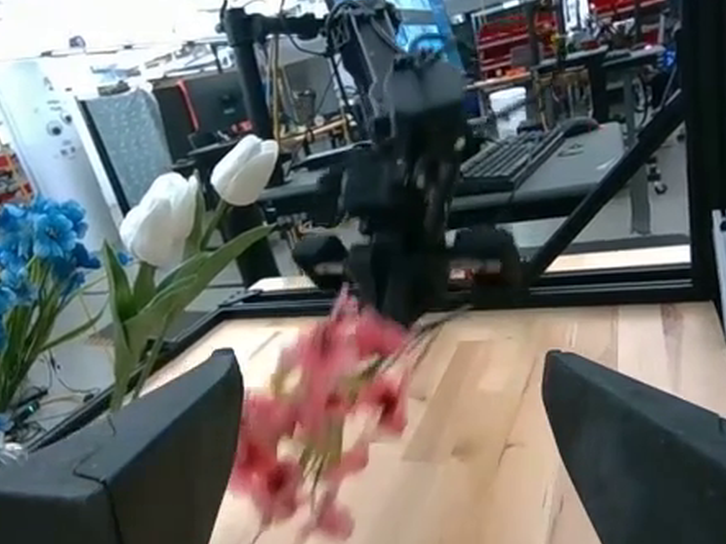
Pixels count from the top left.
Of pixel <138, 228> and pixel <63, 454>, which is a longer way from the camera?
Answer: pixel <138, 228>
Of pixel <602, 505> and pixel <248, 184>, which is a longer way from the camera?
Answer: pixel <248, 184>
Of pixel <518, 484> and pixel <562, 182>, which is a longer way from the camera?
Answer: pixel <562, 182>
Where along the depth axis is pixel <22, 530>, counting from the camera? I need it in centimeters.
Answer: 4 cm
